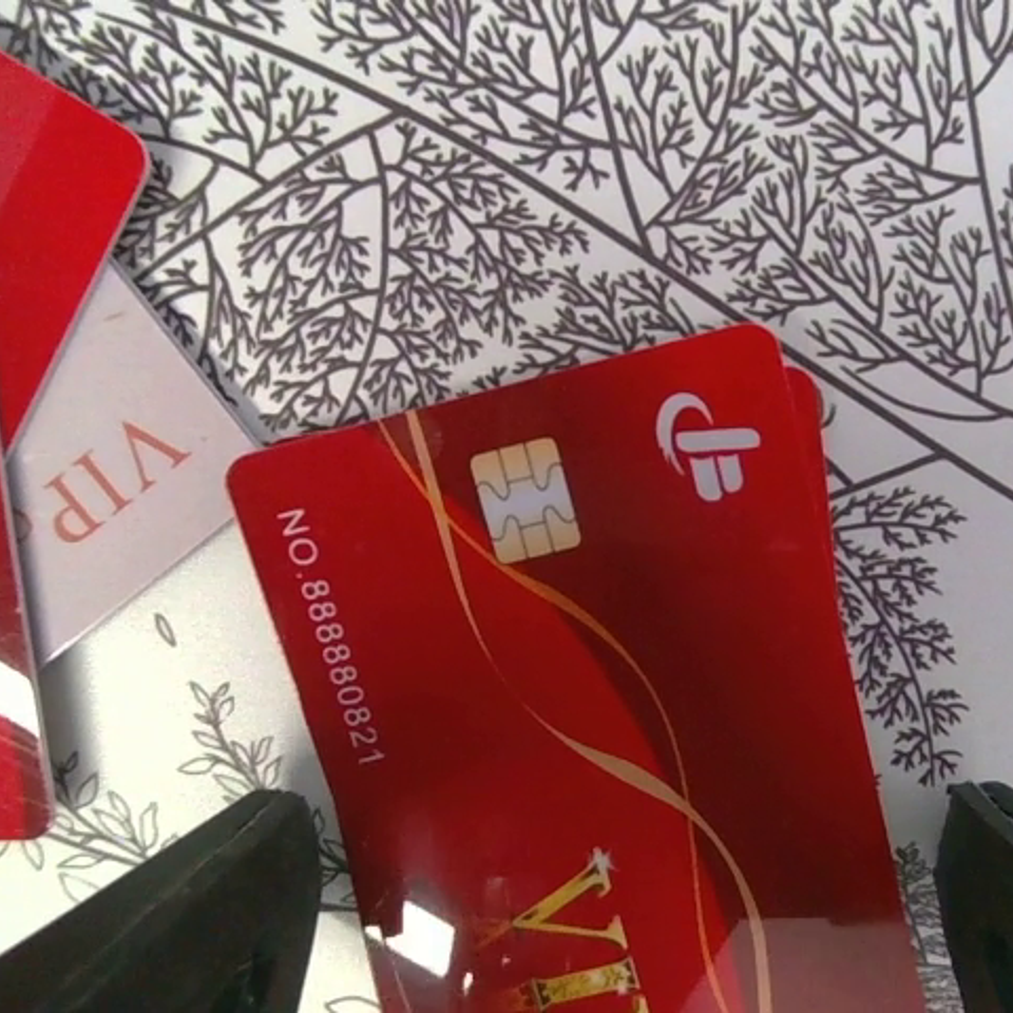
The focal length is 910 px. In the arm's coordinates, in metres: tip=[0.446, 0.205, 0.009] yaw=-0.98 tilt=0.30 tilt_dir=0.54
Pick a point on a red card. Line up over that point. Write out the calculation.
Red card: at (543, 558)
Where the gripper would land: (636, 836)
Gap right in the picture ≈ -0.010 m
Gap up in the picture ≈ 0.031 m
Picture right, in the arm's axes = (cos(yaw), sin(yaw)) = (cos(-0.98), sin(-0.98)) = (0.557, -0.830)
Picture up, in the arm's axes = (-sin(yaw), cos(yaw)) = (0.830, 0.557)
Move = gap right × picture right + gap up × picture up = -0.010 × (0.557, -0.830) + 0.031 × (0.830, 0.557) = (0.020, 0.026) m
Target = tip + move = (0.446, 0.205) + (0.020, 0.026) = (0.466, 0.231) m
Length of the move = √(0.020² + 0.026²) = 0.033 m
Lined up already (within 0.02 m)? 0.033 ≥ 0.02, so no
